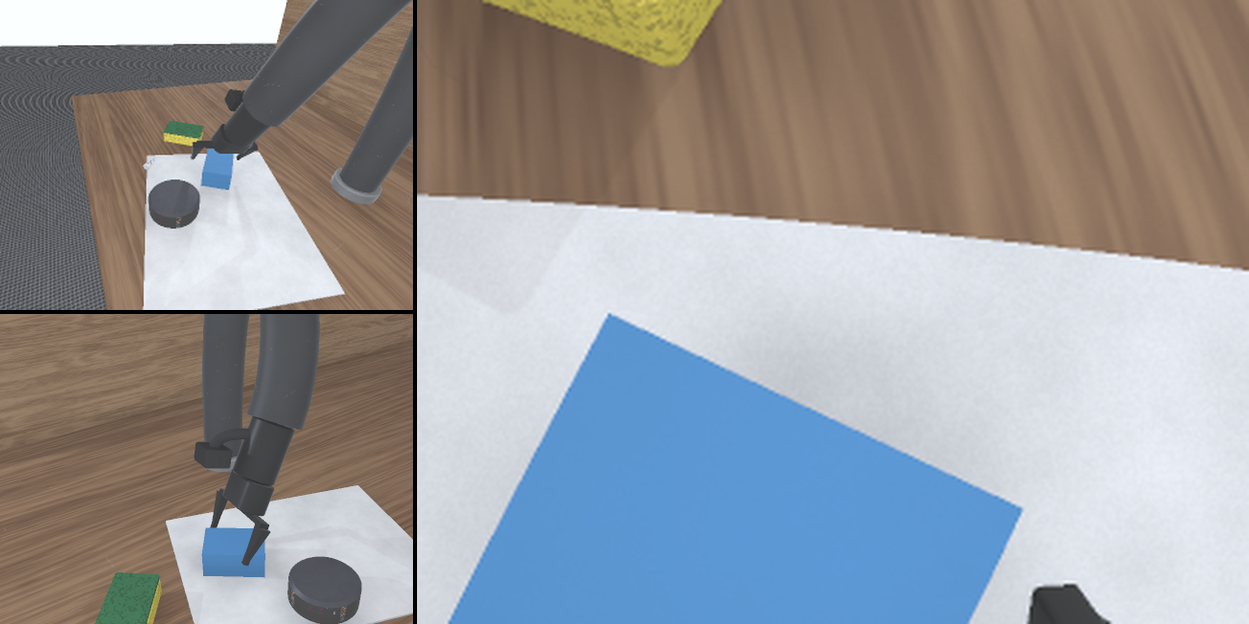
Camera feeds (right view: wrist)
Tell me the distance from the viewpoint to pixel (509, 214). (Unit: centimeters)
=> 15.7 centimeters
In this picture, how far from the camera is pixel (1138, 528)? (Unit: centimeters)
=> 13.7 centimeters
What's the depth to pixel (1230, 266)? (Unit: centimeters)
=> 15.1 centimeters
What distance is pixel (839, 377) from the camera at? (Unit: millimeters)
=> 146 millimeters
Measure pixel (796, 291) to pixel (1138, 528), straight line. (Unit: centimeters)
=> 6.7 centimeters
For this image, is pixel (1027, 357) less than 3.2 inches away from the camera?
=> no
